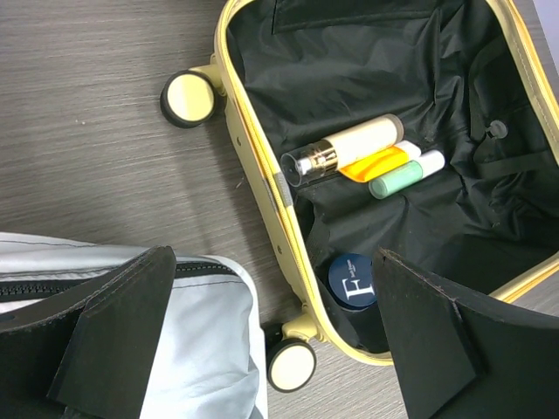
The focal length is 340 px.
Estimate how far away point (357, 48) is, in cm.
44.8
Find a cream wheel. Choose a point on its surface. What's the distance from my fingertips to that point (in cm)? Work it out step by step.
Where the fingertips would meet: at (272, 253), depth ≈ 14.9 cm
Cream wheel: at (187, 100), depth ≈ 34.6 cm
Forward = object depth - fingertip depth = 34.6 - 14.9 = 19.7 cm
Right of the fingertips ≈ -9.1 cm
Down from the fingertips ≈ -13.0 cm
Total distance = sqrt(forward^2 + right^2 + down^2) = sqrt(19.7^2 + (-9.1)^2 + (-13.0)^2) = 25.3 cm
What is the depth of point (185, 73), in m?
0.342
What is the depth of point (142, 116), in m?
0.380
